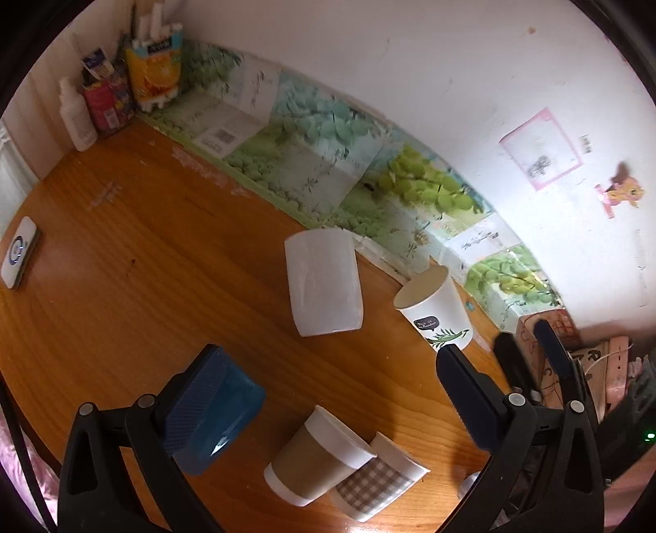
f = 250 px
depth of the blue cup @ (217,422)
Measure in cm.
Roughly 14.7 cm from the viewpoint.

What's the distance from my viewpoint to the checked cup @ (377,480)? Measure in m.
About 0.163 m from the camera.

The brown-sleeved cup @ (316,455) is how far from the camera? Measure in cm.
That's 15.7 cm.

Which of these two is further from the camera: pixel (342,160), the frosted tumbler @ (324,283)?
Pixel (342,160) is farther.

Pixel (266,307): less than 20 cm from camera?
No.

